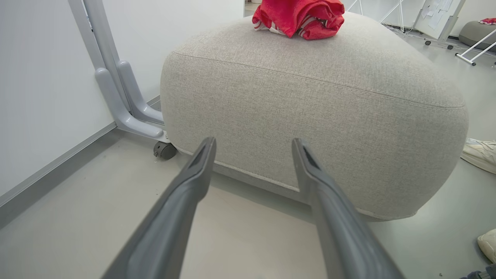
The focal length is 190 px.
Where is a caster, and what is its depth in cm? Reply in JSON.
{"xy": [164, 150], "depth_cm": 52.0}
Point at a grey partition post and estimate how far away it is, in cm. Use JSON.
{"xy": [123, 100], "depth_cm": 53.9}
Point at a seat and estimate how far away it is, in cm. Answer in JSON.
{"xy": [310, 100], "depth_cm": 27.1}
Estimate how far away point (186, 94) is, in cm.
33.5
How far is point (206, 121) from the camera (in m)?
0.341
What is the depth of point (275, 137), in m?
0.305
